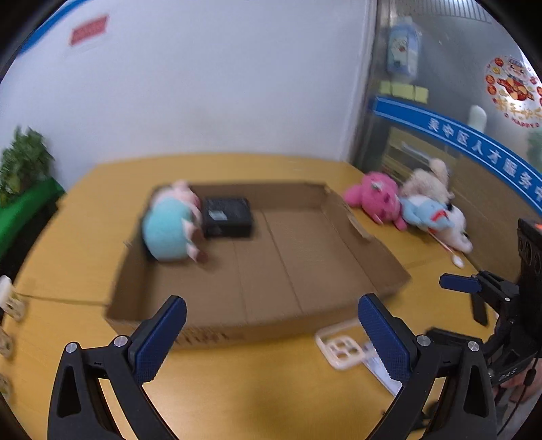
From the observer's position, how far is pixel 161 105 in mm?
695

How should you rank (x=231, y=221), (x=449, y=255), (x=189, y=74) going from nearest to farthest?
1. (x=231, y=221)
2. (x=449, y=255)
3. (x=189, y=74)

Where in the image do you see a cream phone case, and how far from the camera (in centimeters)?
(339, 345), 25.4 centimeters

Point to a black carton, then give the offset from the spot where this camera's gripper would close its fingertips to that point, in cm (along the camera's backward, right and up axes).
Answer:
(228,217), offset (-28.3, -8.7, 7.0)

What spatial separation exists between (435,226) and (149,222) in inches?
28.17

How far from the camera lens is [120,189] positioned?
557mm

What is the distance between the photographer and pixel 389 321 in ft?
0.258

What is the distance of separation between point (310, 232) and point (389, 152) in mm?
793

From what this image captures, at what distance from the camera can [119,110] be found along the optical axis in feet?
2.051

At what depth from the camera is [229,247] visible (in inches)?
16.11

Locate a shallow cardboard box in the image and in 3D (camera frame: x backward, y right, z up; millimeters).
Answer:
[366, 250], at (-406, 201, -34)

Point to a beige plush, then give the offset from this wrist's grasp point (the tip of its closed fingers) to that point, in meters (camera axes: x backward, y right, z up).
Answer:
(430, 178), offset (-0.422, 0.561, 0.234)

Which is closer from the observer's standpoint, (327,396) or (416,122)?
(327,396)

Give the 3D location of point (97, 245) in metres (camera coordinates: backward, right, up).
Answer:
(-0.351, -0.396, -0.025)

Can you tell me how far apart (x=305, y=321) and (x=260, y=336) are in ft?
0.198

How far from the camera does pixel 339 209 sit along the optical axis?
0.498 meters

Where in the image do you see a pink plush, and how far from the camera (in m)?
(374, 198), 0.564 m

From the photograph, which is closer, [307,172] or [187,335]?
[187,335]

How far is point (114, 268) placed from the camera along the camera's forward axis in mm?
317

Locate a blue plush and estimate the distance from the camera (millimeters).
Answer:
[429, 213], 505 millimeters

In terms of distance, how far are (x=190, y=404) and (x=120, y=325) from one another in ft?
0.428

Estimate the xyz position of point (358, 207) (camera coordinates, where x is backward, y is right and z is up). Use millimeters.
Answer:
(-653, 293, 91)

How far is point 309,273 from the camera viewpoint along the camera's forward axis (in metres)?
0.385
